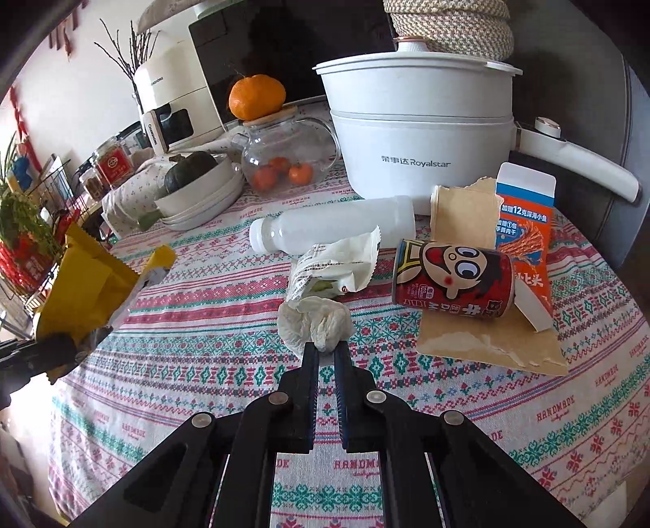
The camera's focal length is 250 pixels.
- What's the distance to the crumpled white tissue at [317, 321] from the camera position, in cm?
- It's roughly 12cm from the lens.
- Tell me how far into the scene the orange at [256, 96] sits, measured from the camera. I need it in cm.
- Roughly 25cm from the viewpoint.
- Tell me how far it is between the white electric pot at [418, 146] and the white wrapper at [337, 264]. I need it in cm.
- About 13cm, straight-line.
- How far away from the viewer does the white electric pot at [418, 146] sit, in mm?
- I'd say 182mm.
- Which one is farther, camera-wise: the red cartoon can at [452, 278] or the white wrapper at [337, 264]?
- The white wrapper is further away.
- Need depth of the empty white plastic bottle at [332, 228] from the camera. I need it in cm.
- Estimated at 22cm.
